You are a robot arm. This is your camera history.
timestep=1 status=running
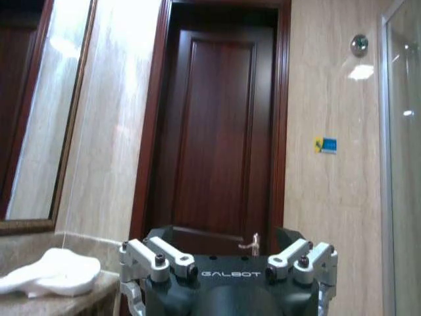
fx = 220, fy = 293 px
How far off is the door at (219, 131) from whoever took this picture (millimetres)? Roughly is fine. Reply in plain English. Along the camera's viewing axis, the door at (219, 131) is 1248 mm out.
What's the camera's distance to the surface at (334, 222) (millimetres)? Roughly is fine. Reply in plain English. The surface at (334, 222) is at a depth of 1047 mm.
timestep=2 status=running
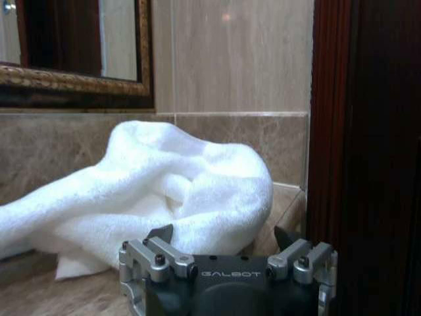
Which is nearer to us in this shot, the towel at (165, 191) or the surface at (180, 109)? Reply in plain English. For the towel at (165, 191) versus the surface at (180, 109), closer to the camera is the towel at (165, 191).
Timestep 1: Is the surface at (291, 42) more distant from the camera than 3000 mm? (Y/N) N
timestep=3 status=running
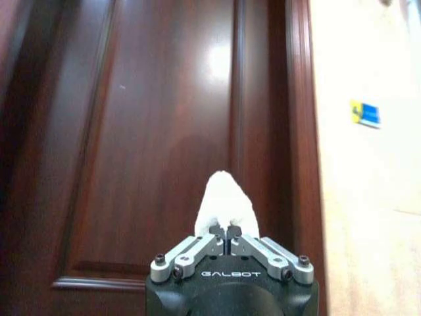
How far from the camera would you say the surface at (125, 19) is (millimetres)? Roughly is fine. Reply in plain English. Seen from the camera, the surface at (125, 19) lies at a depth of 663 mm.
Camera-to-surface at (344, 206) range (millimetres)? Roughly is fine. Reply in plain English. The surface at (344, 206) has a depth from the camera of 600 mm.
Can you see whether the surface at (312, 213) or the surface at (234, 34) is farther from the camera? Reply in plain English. Between the surface at (312, 213) and the surface at (234, 34), the object deeper in the scene is the surface at (234, 34).
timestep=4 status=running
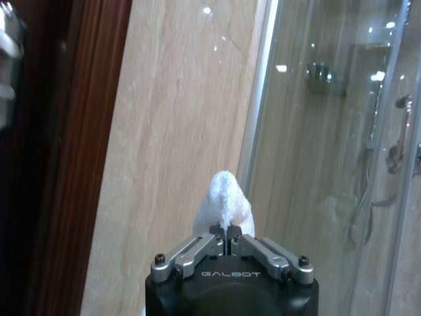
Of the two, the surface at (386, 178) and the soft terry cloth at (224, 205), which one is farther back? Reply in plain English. Between the surface at (386, 178) and the soft terry cloth at (224, 205), the more distant from the lens is the surface at (386, 178).
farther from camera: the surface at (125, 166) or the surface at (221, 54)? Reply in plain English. Depth comparison of the surface at (125, 166) and the surface at (221, 54): the farther is the surface at (221, 54).
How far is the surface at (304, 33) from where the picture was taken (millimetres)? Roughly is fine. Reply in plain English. The surface at (304, 33) appears at a camera distance of 723 mm.
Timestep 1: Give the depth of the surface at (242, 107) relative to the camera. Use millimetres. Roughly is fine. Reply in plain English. The z-distance from the camera to the surface at (242, 107) is 1258 mm.
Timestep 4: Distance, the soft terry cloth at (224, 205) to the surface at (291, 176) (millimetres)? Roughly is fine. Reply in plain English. The surface at (291, 176) lies at a distance from the soft terry cloth at (224, 205) of about 562 mm.
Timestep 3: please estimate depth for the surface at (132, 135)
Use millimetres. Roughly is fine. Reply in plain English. Measured from the camera, the surface at (132, 135) is 590 mm away.
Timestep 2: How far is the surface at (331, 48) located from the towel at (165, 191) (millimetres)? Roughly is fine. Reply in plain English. Between the surface at (331, 48) and the towel at (165, 191), the distance is 349 mm.
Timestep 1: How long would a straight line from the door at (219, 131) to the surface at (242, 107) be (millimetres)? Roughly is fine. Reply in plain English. The door at (219, 131) and the surface at (242, 107) are 171 mm apart.
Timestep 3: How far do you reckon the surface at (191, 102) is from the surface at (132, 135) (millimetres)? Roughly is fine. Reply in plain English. The estimated distance from the surface at (132, 135) to the surface at (191, 102) is 186 mm.
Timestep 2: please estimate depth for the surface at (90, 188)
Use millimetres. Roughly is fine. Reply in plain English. The surface at (90, 188) appears at a camera distance of 190 mm.
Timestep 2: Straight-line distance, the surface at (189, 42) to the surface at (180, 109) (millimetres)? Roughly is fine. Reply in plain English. In the real scene, the surface at (189, 42) and the surface at (180, 109) are separated by 126 mm, point to point.
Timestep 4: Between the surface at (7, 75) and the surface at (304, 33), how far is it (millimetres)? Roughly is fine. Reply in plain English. The Euclidean distance from the surface at (304, 33) to the surface at (7, 75) measures 769 mm.
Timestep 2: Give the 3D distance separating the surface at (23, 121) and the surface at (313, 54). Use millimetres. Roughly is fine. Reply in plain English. The segment joining the surface at (23, 121) and the surface at (313, 54) has a length of 476 mm.
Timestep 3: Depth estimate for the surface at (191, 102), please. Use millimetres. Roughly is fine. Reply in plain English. The camera is separated from the surface at (191, 102) by 654 mm.
